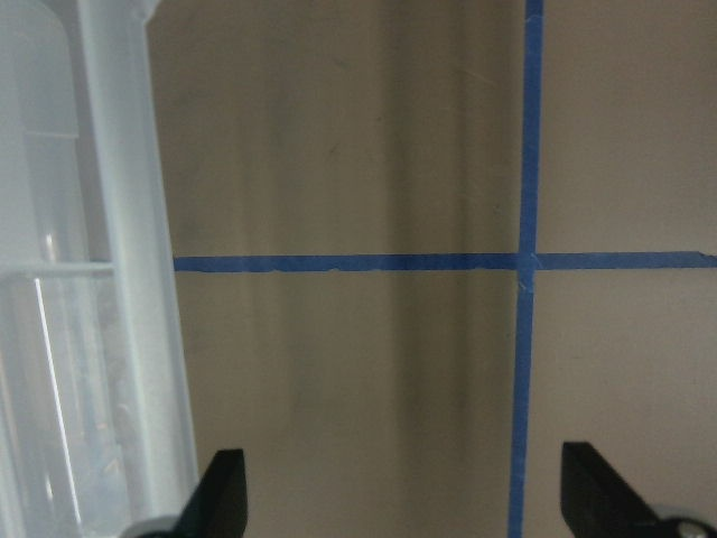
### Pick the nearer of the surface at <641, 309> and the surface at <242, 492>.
In the depth comparison of the surface at <641, 309> and the surface at <242, 492>, the closer one is the surface at <242, 492>.

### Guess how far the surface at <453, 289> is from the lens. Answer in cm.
The camera depth at the surface at <453, 289> is 31.4 cm.

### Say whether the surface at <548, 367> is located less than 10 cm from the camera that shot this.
nope

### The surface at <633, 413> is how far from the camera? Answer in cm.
The distance from the camera to the surface at <633, 413> is 32.6 cm.

